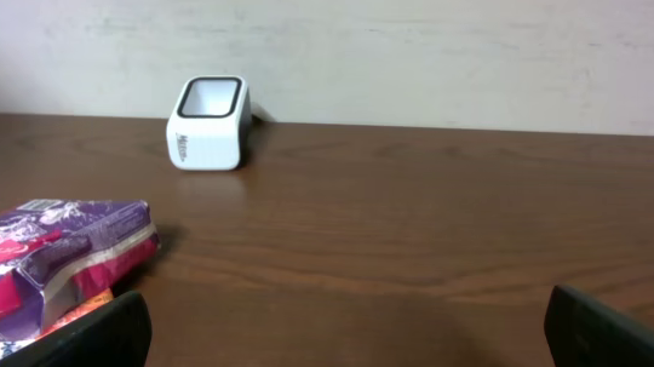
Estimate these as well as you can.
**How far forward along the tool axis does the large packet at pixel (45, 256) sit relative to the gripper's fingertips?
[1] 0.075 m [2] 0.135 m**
[2]

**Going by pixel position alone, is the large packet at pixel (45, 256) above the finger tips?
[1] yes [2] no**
[1]

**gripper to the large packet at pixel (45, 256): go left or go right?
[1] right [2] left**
[2]

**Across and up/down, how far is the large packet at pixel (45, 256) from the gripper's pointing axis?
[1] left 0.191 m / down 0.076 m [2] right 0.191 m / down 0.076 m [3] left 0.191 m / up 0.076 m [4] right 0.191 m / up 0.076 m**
[1]

